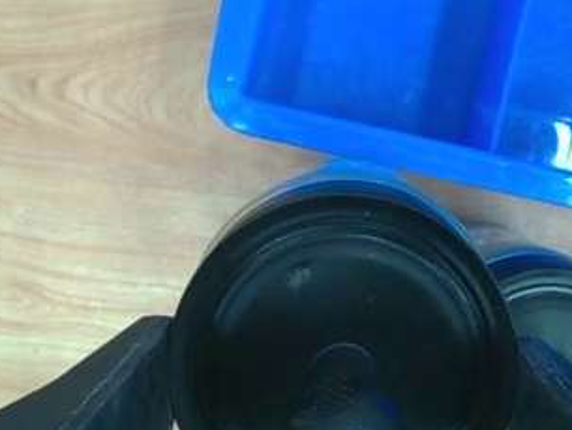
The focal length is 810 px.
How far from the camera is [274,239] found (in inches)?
5.34

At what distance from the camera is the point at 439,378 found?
0.135m

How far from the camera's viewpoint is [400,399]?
13.6cm

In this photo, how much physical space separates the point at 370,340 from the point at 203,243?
7.97 inches

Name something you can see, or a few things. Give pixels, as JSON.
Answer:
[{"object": "black-lidded clear shaker", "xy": [344, 361]}]

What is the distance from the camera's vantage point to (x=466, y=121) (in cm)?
32.1

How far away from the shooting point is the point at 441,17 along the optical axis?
0.318 metres

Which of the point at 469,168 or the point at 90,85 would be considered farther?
the point at 90,85

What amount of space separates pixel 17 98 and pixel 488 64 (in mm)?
185

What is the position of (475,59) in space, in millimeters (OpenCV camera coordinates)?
(76, -62, 319)

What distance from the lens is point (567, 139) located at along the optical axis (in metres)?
0.319

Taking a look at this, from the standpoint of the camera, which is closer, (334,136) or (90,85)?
(334,136)

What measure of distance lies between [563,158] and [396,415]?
22.8 centimetres

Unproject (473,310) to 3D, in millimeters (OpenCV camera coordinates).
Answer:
(32, 16, 135)

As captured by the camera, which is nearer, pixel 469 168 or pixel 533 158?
pixel 469 168

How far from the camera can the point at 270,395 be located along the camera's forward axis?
138 mm

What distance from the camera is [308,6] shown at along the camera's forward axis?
0.317 meters

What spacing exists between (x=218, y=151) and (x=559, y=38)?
14.3 cm
